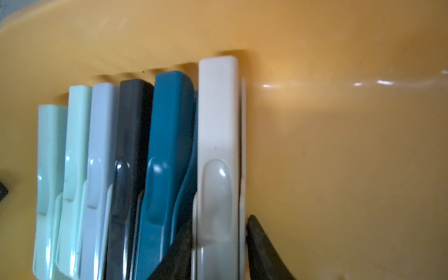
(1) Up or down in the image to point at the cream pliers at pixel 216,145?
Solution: up
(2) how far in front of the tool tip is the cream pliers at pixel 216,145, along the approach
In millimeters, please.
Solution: ~6 millimetres
